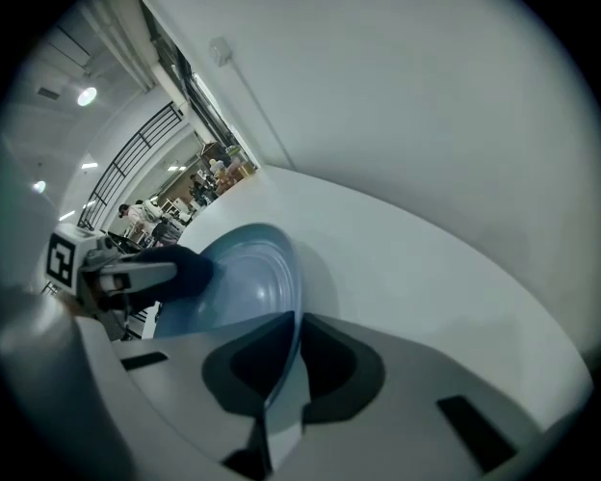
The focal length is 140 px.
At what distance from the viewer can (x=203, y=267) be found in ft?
0.60

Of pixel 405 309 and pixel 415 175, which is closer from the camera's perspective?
pixel 405 309

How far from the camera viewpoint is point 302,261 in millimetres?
175

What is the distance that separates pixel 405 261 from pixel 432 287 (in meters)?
0.03

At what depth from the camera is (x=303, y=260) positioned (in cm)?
17.6

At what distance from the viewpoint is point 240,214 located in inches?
15.41

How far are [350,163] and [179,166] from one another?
5.49m

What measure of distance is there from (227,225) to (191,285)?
0.805ft

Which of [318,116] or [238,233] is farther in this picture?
[318,116]

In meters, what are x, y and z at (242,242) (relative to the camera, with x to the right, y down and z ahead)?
(-0.082, 0.003, 0.197)

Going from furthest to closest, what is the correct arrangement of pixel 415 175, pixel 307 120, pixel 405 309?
pixel 307 120 → pixel 415 175 → pixel 405 309

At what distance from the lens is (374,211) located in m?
0.17

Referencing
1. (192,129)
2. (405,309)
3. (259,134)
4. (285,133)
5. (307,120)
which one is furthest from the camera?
(192,129)

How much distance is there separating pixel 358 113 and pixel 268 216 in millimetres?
267

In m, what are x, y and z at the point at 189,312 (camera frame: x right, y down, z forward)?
(-0.158, 0.102, 0.163)

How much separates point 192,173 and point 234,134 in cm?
319.5

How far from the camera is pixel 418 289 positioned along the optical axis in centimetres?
9.5

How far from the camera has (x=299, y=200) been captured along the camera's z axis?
0.28m

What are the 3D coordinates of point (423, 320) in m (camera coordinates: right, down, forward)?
(0.091, 0.059, 0.079)

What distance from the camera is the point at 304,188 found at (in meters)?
0.31

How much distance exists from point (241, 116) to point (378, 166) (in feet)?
2.25

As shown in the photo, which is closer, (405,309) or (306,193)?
(405,309)

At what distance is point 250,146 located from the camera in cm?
69.6
